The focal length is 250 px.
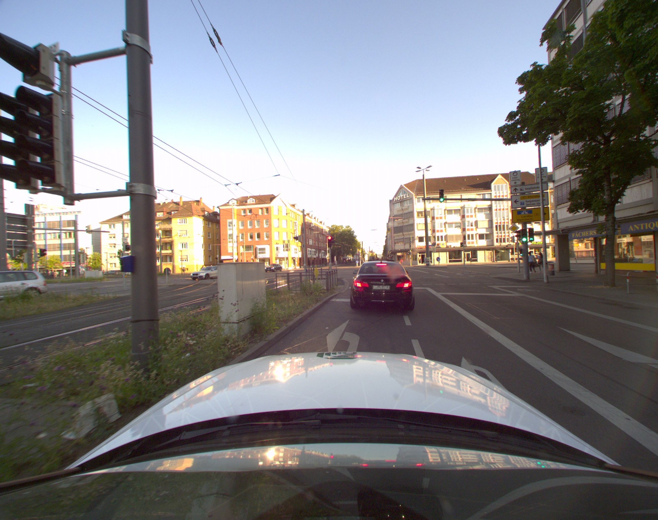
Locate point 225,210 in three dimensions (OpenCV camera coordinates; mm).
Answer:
(-27979, -12310, 63610)

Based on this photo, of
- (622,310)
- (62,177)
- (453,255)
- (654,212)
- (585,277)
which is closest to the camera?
(62,177)

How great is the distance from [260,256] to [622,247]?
198 feet

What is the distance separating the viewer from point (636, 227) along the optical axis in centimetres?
1185

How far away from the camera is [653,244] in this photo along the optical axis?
12590 millimetres

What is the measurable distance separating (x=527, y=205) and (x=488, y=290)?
784cm

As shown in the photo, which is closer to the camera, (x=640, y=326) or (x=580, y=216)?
(x=640, y=326)

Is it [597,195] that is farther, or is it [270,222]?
[270,222]

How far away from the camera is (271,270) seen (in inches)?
1719

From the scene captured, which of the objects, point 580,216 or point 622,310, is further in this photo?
point 580,216

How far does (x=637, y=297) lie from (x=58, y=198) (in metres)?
14.8

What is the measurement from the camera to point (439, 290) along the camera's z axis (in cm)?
1173

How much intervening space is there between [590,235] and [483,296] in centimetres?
1089

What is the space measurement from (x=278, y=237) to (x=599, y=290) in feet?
199

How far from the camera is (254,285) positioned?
5.08 m

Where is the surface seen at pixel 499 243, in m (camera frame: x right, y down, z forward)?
(37.25, -3.29, 55.16)

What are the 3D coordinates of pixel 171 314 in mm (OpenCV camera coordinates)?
(-5159, 1755, 7824)

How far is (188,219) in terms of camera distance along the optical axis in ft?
211

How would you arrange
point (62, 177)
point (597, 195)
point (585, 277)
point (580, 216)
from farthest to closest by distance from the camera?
point (580, 216) > point (585, 277) > point (597, 195) > point (62, 177)

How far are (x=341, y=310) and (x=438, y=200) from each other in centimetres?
1259

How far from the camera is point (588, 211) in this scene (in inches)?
534

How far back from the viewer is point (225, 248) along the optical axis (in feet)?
208

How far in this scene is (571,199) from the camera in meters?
13.1
